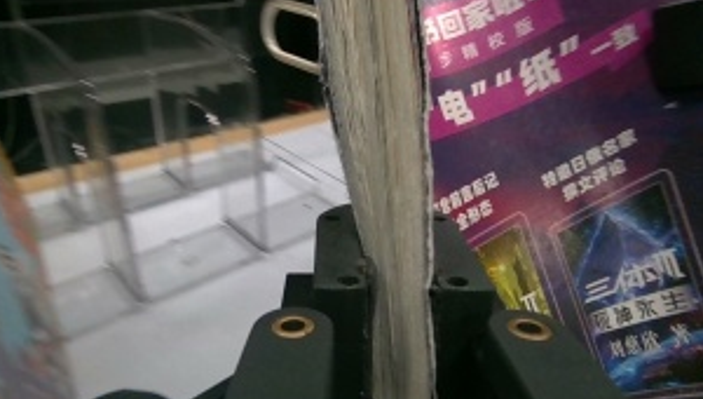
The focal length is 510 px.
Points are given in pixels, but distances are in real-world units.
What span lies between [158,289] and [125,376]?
60 mm

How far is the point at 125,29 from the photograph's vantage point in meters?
0.333

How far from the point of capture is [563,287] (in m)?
0.148

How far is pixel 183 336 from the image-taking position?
0.829 feet

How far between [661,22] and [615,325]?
0.284 ft

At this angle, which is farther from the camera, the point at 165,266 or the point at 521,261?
the point at 165,266

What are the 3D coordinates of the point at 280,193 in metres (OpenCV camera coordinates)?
(-0.055, -0.004, 0.386)

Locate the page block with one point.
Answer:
(378,113)

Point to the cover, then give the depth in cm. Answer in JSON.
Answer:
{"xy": [582, 172], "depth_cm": 15.2}

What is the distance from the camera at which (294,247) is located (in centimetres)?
32.7

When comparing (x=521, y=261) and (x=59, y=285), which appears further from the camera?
(x=59, y=285)

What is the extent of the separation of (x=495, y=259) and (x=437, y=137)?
41mm

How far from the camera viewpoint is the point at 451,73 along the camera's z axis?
6.47 inches

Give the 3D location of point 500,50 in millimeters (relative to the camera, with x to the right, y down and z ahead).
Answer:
(47, -47, 164)

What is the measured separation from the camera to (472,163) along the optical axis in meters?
0.157

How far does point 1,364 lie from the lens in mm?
128

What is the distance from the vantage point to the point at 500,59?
0.164 meters

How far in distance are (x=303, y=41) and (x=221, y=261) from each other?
0.530 feet

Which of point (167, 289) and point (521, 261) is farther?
point (167, 289)
